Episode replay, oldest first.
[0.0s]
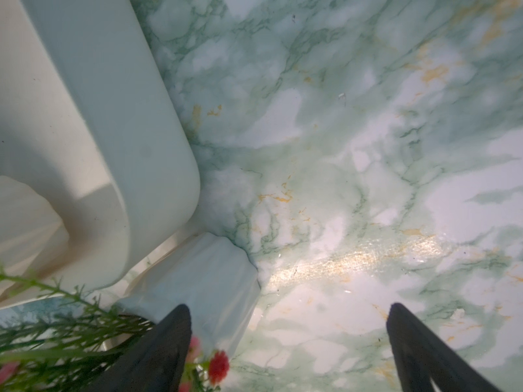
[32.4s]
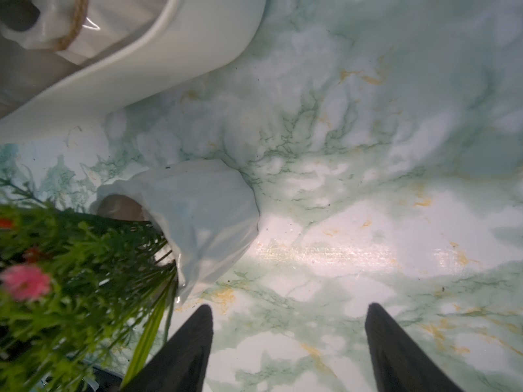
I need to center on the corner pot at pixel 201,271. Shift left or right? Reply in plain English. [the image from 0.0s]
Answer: Easy: left.
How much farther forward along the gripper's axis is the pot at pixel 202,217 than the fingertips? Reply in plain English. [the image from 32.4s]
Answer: 5.3 cm in the pointing direction.
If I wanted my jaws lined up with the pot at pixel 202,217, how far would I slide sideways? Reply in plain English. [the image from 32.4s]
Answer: Roughly 5.1 cm left for the pot at pixel 202,217.
